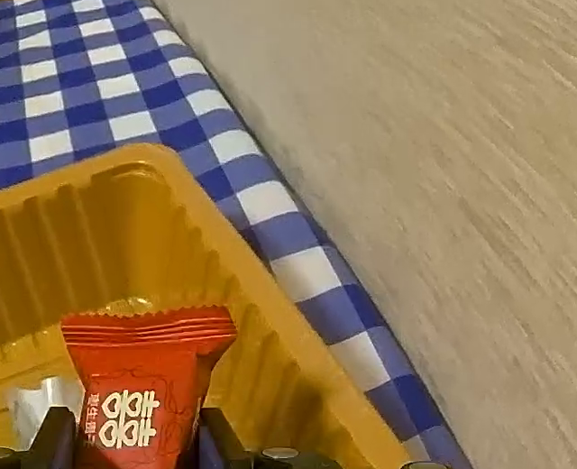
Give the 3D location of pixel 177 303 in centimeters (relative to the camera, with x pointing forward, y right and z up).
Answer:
(29.0, -4.8, -3.0)

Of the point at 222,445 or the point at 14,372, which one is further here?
the point at 14,372

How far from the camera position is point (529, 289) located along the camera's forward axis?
203 millimetres

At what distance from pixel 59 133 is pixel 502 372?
0.321 m

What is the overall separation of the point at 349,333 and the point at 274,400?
0.082 metres

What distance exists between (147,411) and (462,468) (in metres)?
0.168

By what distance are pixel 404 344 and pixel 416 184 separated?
77mm

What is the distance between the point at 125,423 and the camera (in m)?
0.125

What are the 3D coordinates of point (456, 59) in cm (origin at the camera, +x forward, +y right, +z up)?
(20.8, 5.6, 5.5)

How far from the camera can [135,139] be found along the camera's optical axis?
1.364 feet

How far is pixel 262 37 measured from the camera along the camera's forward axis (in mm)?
366

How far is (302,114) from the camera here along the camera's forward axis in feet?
1.138

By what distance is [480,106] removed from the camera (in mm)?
204

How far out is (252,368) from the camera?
23.8 centimetres

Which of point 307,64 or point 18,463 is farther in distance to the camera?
point 307,64

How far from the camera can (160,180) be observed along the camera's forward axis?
283 millimetres

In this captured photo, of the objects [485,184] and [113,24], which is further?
[113,24]
